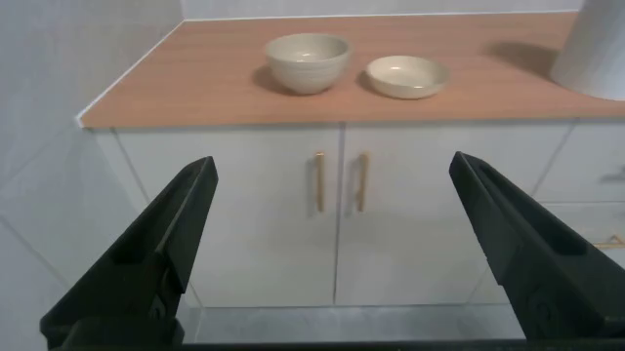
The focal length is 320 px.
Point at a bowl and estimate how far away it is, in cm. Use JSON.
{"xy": [311, 71], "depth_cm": 48.4}
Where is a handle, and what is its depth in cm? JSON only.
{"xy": [365, 154], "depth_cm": 56.4}
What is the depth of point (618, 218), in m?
0.718
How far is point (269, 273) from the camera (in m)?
0.856
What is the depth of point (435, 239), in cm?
74.7
